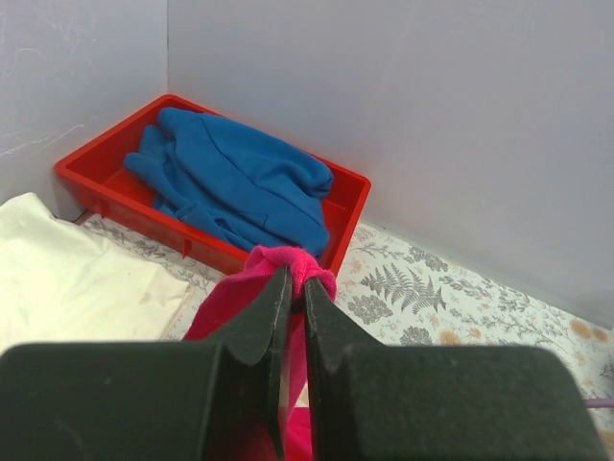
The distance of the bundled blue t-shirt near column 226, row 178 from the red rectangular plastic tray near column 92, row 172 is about 21.1 centimeters.
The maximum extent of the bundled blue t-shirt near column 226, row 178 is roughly 35.2 centimeters.
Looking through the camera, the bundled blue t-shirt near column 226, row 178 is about 59.9 centimeters away.
